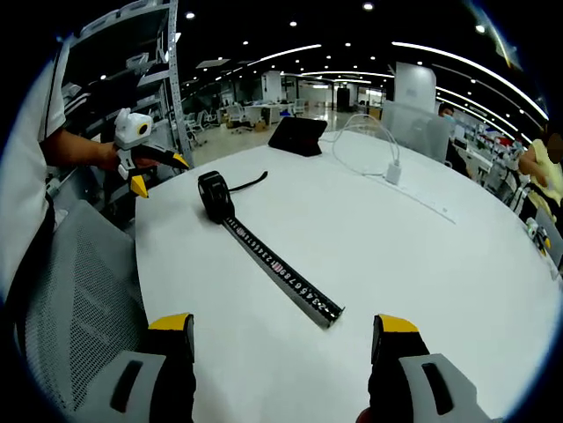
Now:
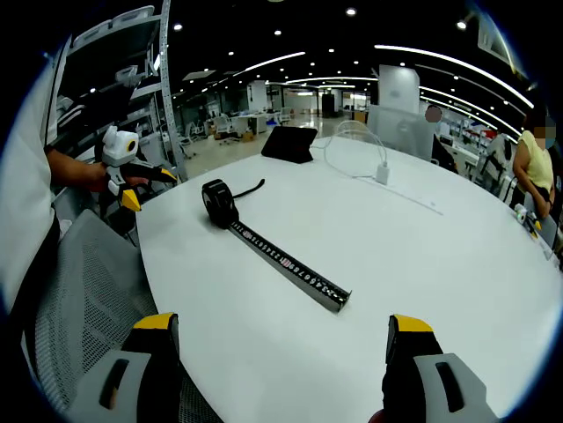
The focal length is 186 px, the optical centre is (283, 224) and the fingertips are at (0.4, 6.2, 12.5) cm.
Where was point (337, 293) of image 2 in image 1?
[329, 307]
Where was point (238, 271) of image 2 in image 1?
[227, 272]
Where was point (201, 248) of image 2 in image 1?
[193, 243]
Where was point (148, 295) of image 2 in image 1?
[136, 288]
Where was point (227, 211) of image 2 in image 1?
[222, 205]
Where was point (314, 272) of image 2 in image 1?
[306, 281]
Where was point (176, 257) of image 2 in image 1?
[168, 251]
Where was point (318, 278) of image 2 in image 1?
[310, 289]
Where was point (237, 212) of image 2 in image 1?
[232, 207]
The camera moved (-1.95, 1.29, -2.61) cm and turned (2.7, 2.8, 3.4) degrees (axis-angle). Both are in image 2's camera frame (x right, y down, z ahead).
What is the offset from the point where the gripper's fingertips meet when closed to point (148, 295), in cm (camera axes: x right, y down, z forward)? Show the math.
Match in image 1: (136, 288)
Lens distortion: too large to triangulate
Estimated depth ≈ 24.0 cm
Right of the camera ≈ -23.3 cm
Down from the camera ≈ 12.2 cm
From the fingertips = (right, down, depth) - fingertips = (-23.3, 12.2, 24.0) - (0.4, 6.2, 12.5) = (-23.7, 6.0, 11.5) cm
Is that point where the fingertips would close? no
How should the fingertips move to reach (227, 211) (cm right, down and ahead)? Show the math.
Match in image 1: (222, 205)
Lens distortion: small
Without the rotation = (222, 205) rotated by (-2.7, -2.8, -3.4) degrees = (211, 218)
Disparity in x = 211 - 227 = -16 px
Pixels from centre = 211 - 283 = -72 px
Depth = (focal length * move right - pixels from centre * move ahead) / disparity = (186 * (-1.95) - (-72) * (-2.61)) / (-16) = (-362.7 - 187.92) / (-16) = -550.62 / (-16) = 34.4 cm
Right of the camera ≈ -10.8 cm
Down from the camera ≈ -2.6 cm
From the fingertips = (right, down, depth) - fingertips = (-10.8, -2.6, 34.4) - (0.4, 6.2, 12.5) = (-11.2, -8.8, 21.9) cm
Is that point where the fingertips would close? no
